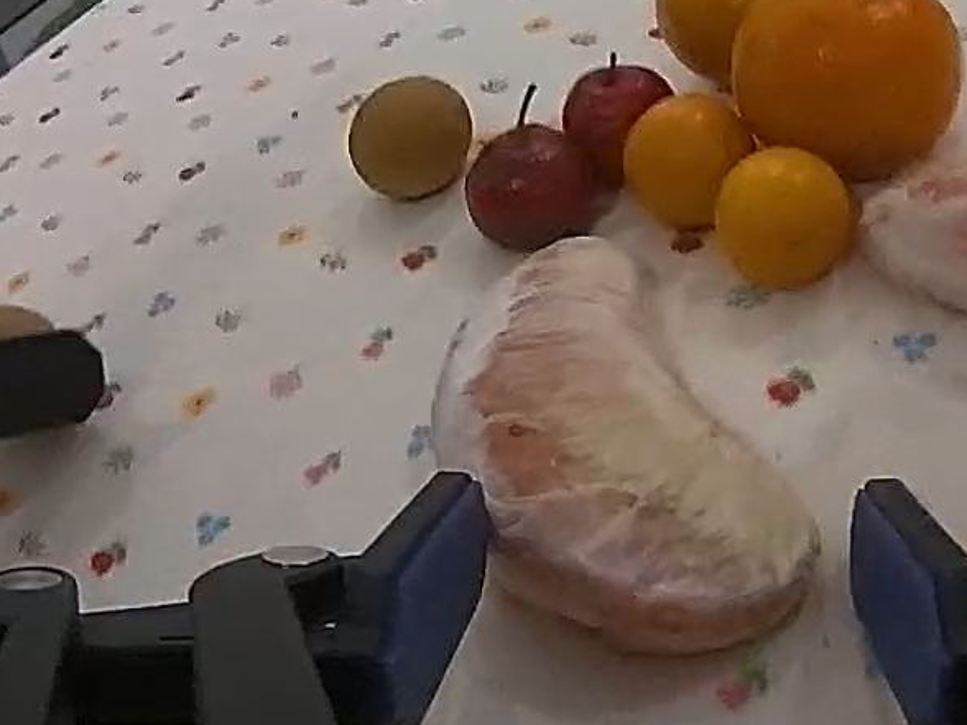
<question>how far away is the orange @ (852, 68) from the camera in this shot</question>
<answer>0.219 m</answer>
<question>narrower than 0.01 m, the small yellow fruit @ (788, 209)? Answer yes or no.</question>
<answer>no</answer>
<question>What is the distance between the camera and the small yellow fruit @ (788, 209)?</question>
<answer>0.208 m</answer>
